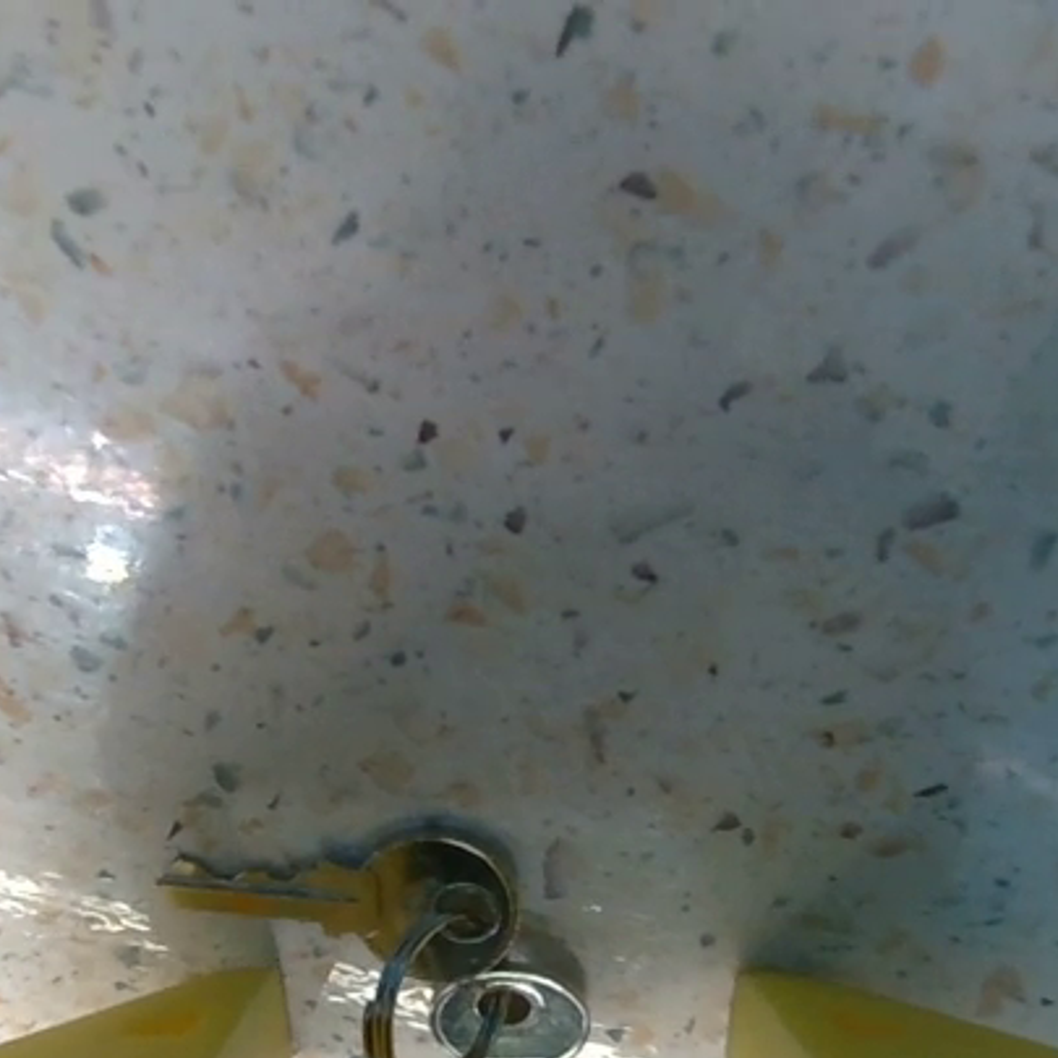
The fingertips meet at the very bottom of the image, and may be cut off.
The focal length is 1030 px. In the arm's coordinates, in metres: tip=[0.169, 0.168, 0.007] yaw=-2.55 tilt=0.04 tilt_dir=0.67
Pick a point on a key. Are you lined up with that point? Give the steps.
Key: at (549, 1020)
Spot straight below the gripper: (507, 1017)
Error right in the image ≈ 0.004 m
Error up in the image ≈ -0.001 m
Image right, in the arm's axes = (cos(yaw), sin(yaw)) = (cos(-2.55), sin(-2.55)) = (-0.830, -0.558)
Image up, in the arm's axes = (-sin(yaw), cos(yaw)) = (0.558, -0.830)
Move = error right × image right + error up × image up = 0.004 × (-0.830, -0.558) + (-0.001) × (0.558, -0.830) = (-0.004, -0.001) m
Target = tip + move = (0.169, 0.168) + (-0.004, -0.001) = (0.165, 0.167) m
Distance to move = √((-0.004)² + (-0.001)²) = 0.004 m
Lined up (within 0.02 m)? 0.004 < 0.02, so yes
